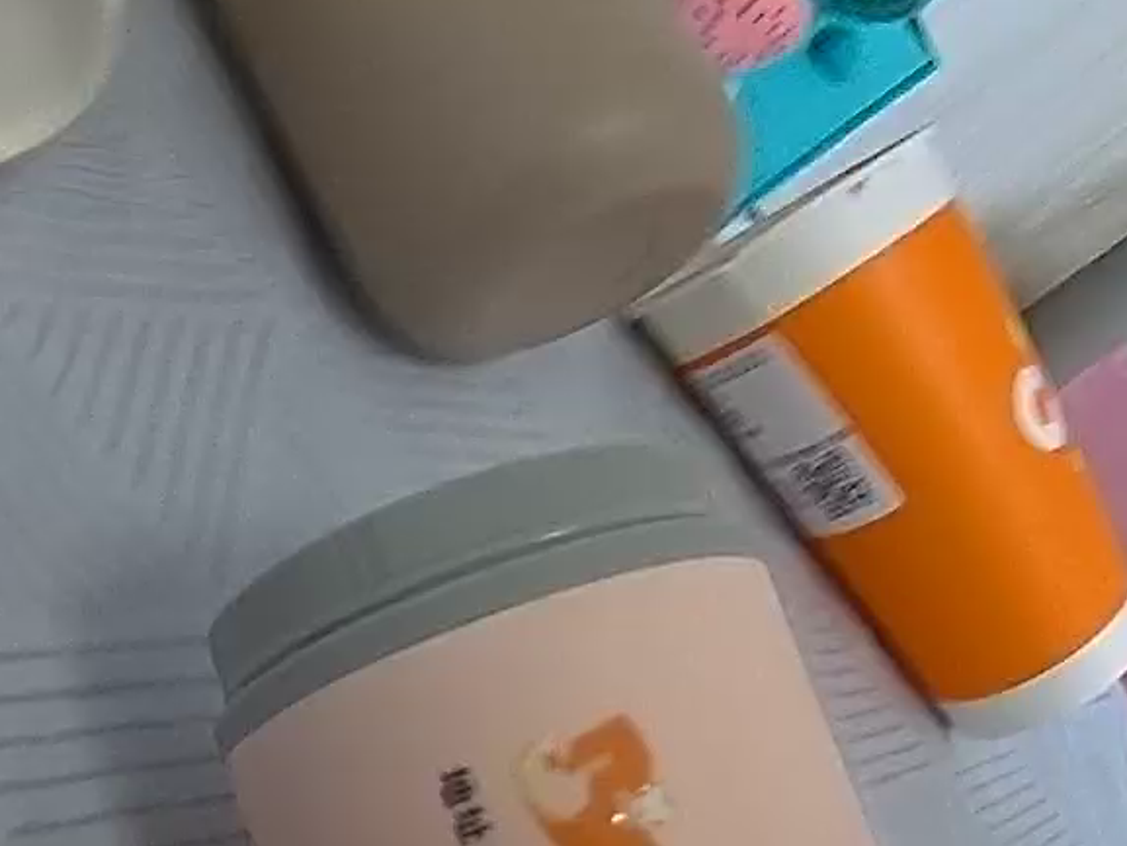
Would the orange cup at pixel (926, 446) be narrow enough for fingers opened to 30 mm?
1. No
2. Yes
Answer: 1
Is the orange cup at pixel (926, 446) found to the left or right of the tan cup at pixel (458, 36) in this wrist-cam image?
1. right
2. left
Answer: 1
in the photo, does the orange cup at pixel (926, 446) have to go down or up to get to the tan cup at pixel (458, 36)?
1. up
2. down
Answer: 1
